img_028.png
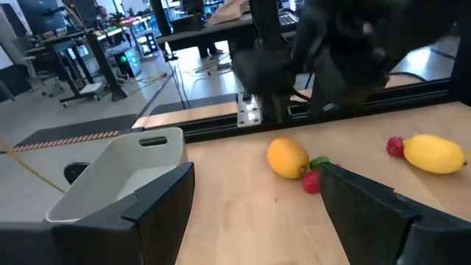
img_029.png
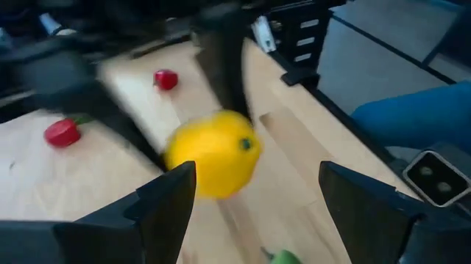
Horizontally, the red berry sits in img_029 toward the left.
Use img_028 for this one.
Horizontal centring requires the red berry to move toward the left.
